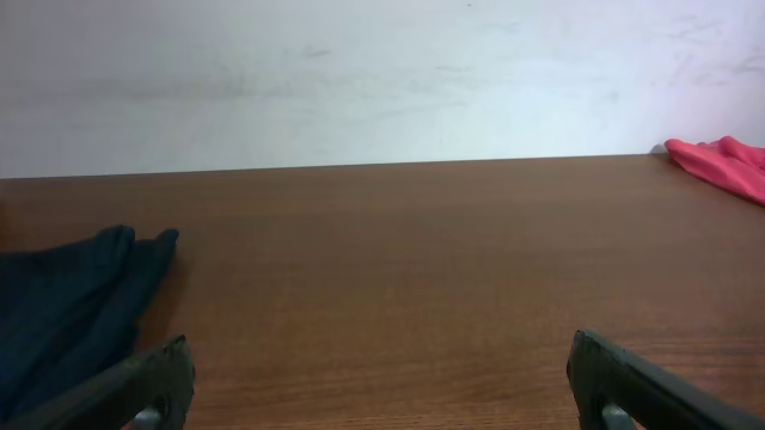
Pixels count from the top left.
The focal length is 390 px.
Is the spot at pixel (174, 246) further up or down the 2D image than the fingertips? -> In the 2D image, the spot at pixel (174, 246) appears further up.
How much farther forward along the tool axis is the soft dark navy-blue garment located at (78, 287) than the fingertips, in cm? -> Approx. 19cm.
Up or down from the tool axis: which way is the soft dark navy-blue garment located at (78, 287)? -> To aim directly at the soft dark navy-blue garment located at (78, 287), the end effector must shift, in its own frame, down.
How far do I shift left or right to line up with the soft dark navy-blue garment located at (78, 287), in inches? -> 10in left to line up with the soft dark navy-blue garment located at (78, 287).
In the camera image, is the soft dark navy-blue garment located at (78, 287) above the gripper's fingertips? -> Yes.
